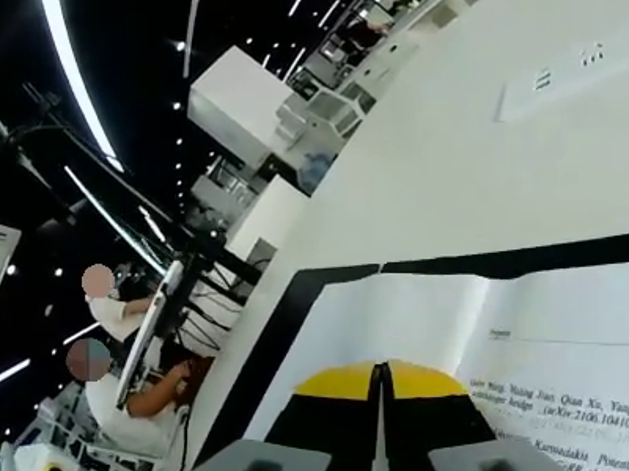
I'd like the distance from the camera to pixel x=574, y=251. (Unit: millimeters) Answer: 85 millimeters
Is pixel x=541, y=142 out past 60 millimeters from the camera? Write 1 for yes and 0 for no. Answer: 1
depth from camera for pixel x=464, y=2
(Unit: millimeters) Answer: 2140 millimeters
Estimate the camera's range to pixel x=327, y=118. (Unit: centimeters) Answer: 322.8 centimeters
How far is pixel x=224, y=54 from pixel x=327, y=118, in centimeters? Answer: 245.8 centimeters
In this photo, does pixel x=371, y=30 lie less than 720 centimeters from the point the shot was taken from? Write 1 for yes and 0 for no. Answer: 1
